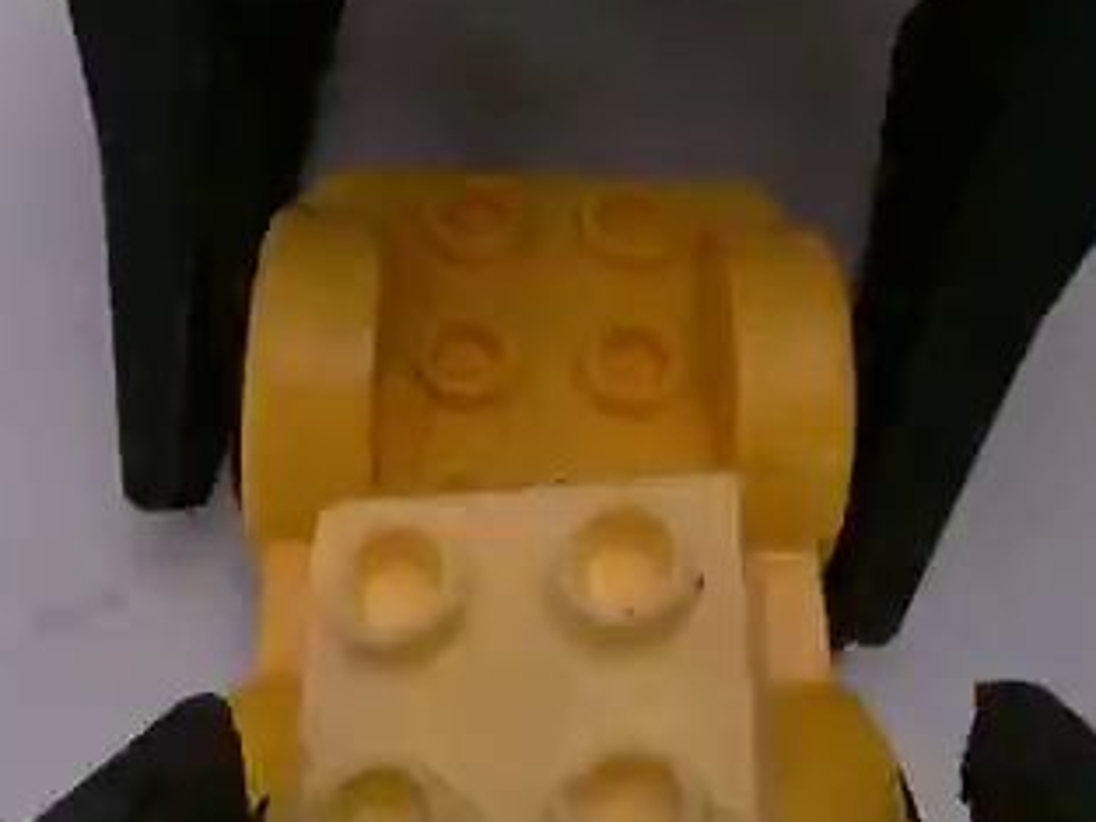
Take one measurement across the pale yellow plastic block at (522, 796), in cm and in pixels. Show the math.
Physical size ≈ 3.3 cm
Edges: (272, 808), (765, 785)
Apparent size = √((765 - 272)² + (808 - 785)²) = 494 px
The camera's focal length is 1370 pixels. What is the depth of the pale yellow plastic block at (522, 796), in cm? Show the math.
Depth = focal length · physical size / apparent size = 1370 · 3.3 / 494 = 9.2 cm
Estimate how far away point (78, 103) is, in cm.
16.6
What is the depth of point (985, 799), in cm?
9.3
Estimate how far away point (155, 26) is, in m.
0.115
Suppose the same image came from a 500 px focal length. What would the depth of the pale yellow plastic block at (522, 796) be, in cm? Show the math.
Depth = focal length · physical size / apparent size = 500 · 3.3 / 494 = 3.3 cm
